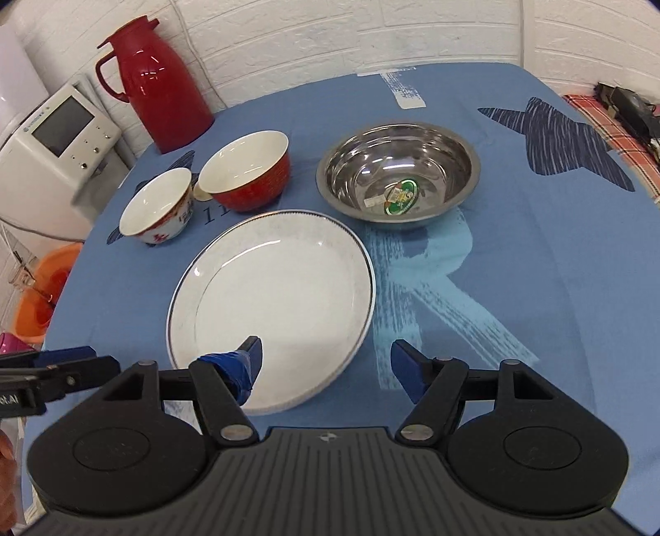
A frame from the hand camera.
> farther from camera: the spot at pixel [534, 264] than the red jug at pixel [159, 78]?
No.
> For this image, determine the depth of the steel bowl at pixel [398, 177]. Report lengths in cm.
29.9 cm.
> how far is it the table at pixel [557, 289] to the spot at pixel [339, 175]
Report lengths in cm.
22.2 cm.
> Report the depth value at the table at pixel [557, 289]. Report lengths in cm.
19.9 cm.
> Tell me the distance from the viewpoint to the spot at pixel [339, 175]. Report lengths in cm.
28.7 cm.
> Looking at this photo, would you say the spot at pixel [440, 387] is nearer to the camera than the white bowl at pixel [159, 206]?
Yes.
